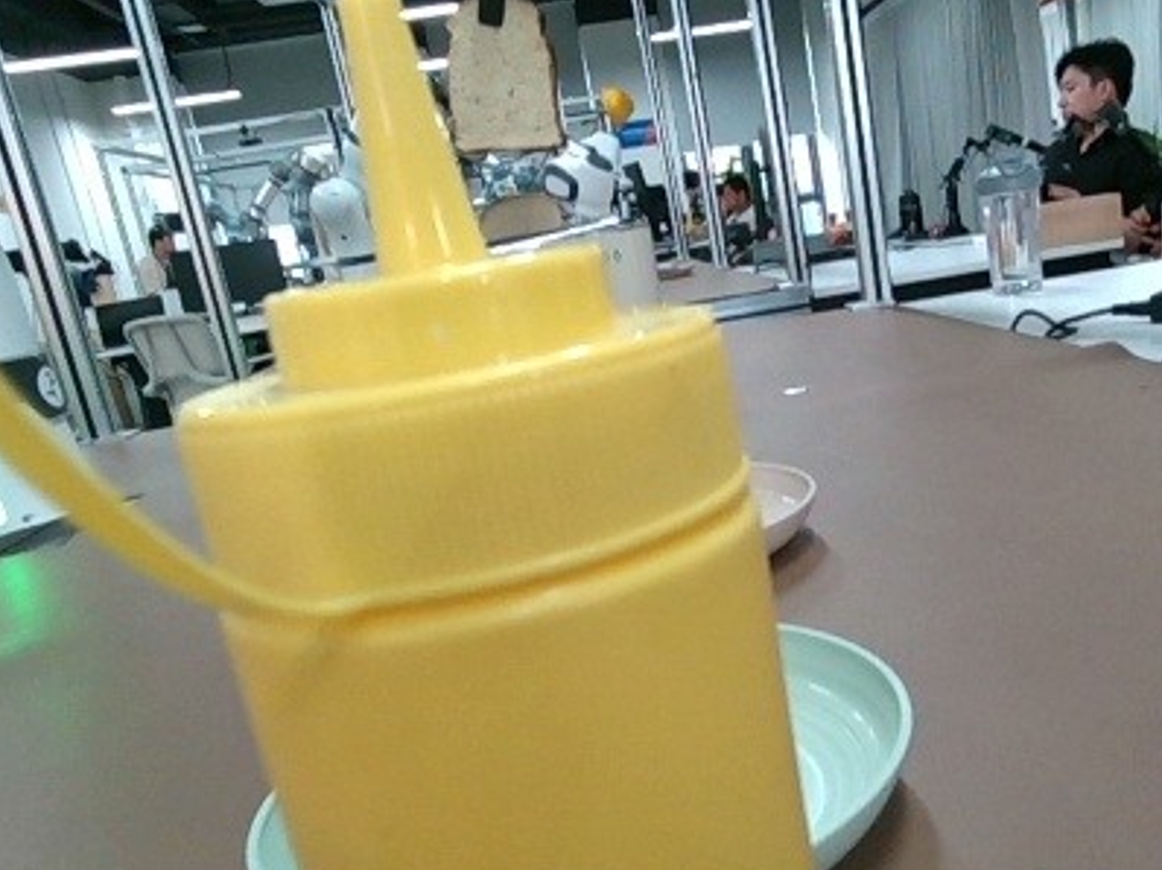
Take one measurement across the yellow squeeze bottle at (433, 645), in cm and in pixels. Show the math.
Physical span ≈ 5.6 cm
Edge pixels: (242, 685), (766, 577)
Span in the image = sqrt((766 - 242)^2 + (685 - 577)^2) = 535 px
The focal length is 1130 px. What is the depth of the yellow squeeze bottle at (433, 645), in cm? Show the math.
Distance = focal length * physical span / span in the image = 1130 * 5.6 / 535 = 11.8 cm
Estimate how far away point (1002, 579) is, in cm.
51.0
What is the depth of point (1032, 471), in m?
0.673
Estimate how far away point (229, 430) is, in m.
0.103
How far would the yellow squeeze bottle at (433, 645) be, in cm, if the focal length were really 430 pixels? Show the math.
Distance = focal length * physical span / span in the image = 430 * 5.6 / 535 = 4.5 cm
